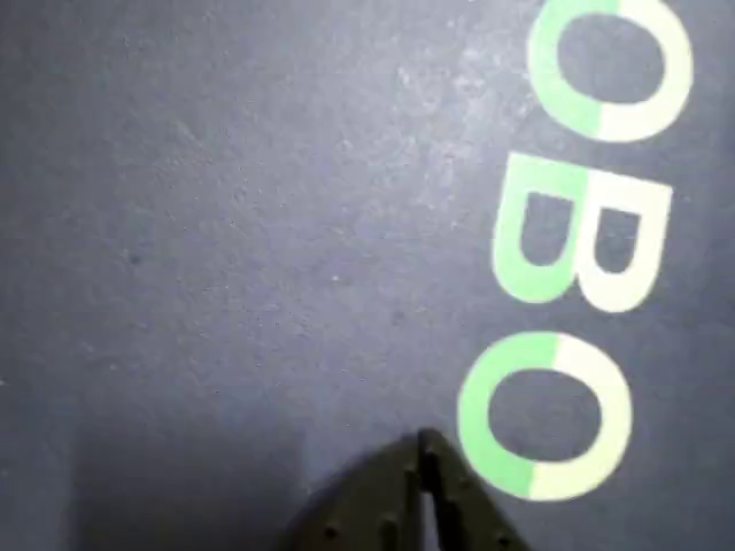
pixel (470,52) observed depth - 0.103 m
pixel (662,240) z-depth - 0.108 m
depth to pixel (693,193) - 0.109 m
camera depth of pixel (223,262) - 0.095 m
pixel (373,237) depth from viewpoint - 0.099 m
distance from camera to pixel (614,533) - 0.106 m
